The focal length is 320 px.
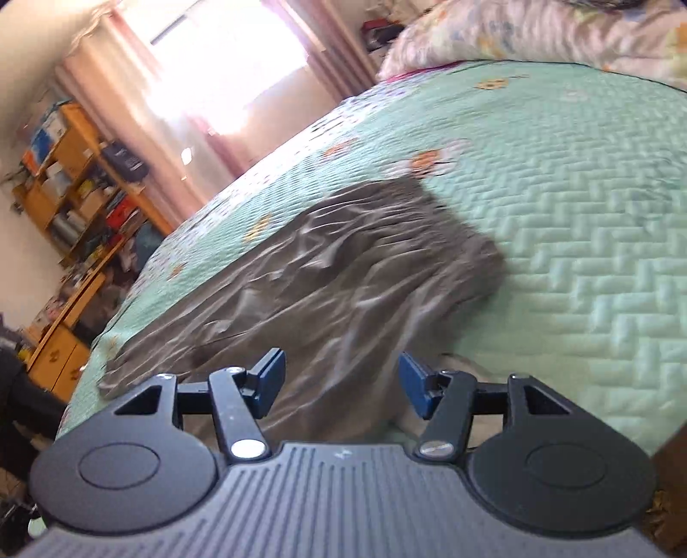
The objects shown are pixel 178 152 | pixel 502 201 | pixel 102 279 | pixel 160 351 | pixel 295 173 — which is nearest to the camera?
pixel 502 201

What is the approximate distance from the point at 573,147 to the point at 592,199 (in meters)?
0.097

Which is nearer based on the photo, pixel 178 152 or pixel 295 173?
pixel 295 173

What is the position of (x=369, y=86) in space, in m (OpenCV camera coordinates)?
(0.197, -1.484, 2.144)

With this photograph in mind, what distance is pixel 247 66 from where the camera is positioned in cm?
208.1

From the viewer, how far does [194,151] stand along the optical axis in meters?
2.214

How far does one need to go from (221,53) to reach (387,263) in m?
2.724

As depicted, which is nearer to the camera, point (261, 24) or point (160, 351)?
point (160, 351)

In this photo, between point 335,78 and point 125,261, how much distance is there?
2227 mm

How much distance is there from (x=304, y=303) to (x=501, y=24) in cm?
77.5

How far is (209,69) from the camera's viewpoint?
2.018 m

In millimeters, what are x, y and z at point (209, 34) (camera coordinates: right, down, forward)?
(-1124, -2038, 1905)

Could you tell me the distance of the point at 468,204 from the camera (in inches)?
11.33

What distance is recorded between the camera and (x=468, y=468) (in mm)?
50

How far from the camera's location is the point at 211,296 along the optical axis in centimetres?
48.1

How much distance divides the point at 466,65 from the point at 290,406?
1.020 meters

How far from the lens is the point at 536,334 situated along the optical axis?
0.162 m

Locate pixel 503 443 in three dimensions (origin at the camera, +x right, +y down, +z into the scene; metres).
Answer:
(0.033, 0.034, 0.053)

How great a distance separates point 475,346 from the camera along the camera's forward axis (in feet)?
0.599

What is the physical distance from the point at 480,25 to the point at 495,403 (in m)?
0.909

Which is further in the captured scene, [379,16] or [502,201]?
[379,16]

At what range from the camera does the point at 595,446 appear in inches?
1.77

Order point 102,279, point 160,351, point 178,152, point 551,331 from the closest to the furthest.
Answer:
1. point 551,331
2. point 160,351
3. point 102,279
4. point 178,152
